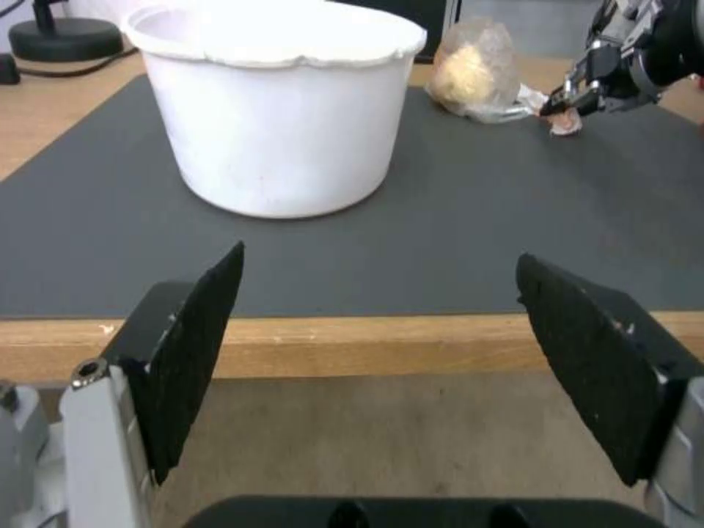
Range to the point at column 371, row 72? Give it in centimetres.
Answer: 22.2cm
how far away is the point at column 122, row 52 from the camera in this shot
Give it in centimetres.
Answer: 57.6cm
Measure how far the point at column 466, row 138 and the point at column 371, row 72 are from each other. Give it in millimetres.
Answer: 209mm
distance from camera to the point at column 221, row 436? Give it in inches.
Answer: 39.6in
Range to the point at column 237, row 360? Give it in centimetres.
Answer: 19.9cm
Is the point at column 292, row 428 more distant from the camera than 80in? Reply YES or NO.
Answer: NO
